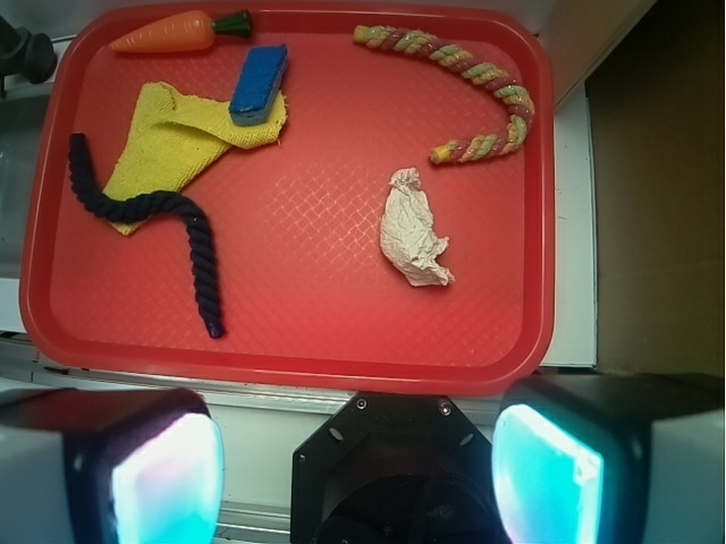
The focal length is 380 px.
Query: How far off is the spot at 165,257 from whoever took this picture (inches)?
Result: 11.4
Query: Guess how far the crumpled white wad is from the lens. Give it in inches. If something is missing from the image, reply "missing".
Result: 9.9
Query: how far away is the spot at 619,188 from the camera in this shot
Give it in inches.
Result: 10.3
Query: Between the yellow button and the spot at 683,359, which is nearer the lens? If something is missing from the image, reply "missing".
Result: missing
Query: Give a pixel on a red tray, and its distance along the optical axis in inches. If something is missing from the image, reply "missing".
Result: 340,341, 11.1 inches
Query: The toy carrot — depth (inches)? If something is missing from the image, reply "missing".
Result: 11.4
